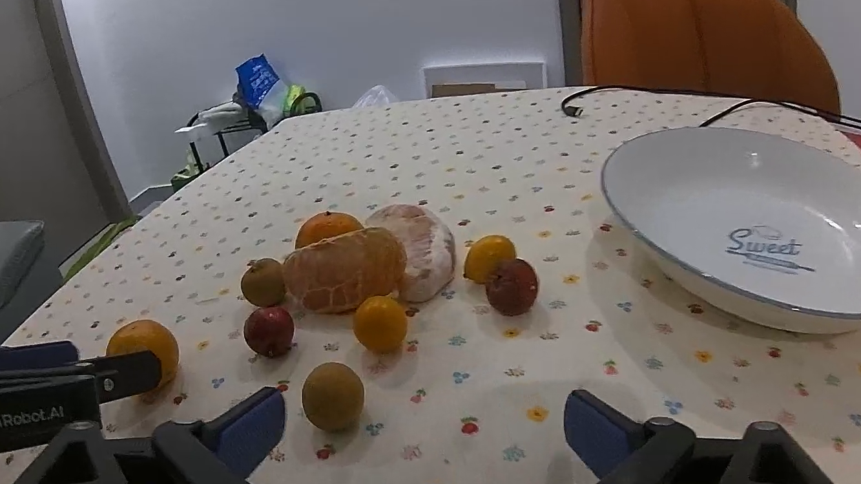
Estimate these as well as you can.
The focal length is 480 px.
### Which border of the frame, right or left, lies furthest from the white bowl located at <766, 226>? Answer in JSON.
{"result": "left"}

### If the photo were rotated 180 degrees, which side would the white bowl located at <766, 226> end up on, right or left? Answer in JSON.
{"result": "left"}

